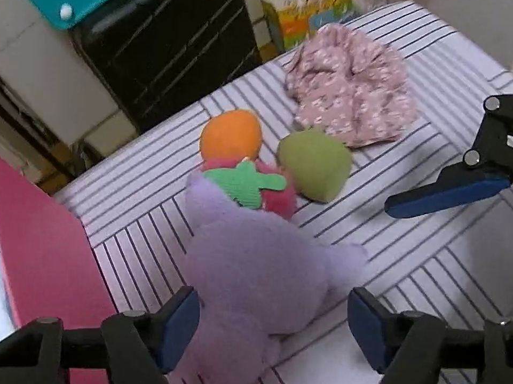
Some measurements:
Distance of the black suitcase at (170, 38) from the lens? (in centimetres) 73.8 centimetres
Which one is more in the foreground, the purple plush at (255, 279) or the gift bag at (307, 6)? the purple plush
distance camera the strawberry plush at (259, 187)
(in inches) 8.8 inches
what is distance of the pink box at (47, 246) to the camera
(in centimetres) 19.9 centimetres
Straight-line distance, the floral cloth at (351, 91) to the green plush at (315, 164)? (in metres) 0.060 metres
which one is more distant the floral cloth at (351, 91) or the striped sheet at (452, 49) the striped sheet
